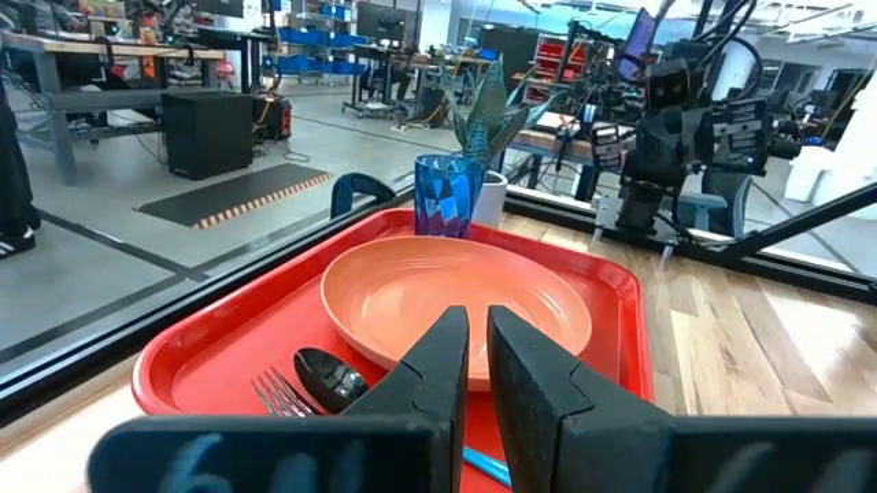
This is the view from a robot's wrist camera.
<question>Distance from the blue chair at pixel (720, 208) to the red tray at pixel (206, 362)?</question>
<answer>Looks like 79.7 in.</answer>
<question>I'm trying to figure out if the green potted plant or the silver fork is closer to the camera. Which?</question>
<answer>Going with the silver fork.</answer>
